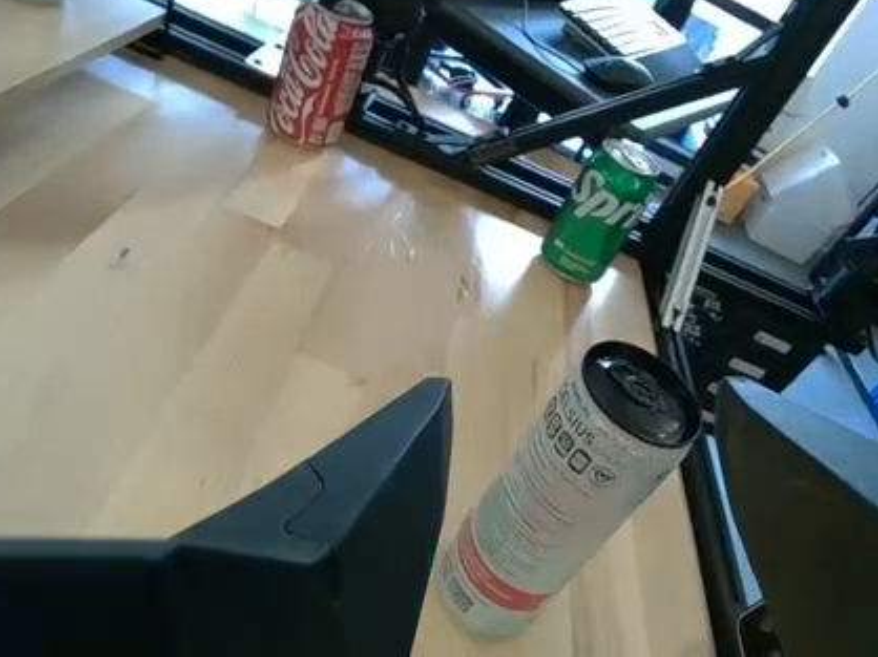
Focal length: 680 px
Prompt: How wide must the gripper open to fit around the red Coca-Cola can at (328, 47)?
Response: 6.4 cm

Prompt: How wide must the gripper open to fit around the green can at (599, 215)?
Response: 6.0 cm

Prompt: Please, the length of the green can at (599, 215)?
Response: 13.2 cm

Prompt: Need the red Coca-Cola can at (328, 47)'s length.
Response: 12.9 cm

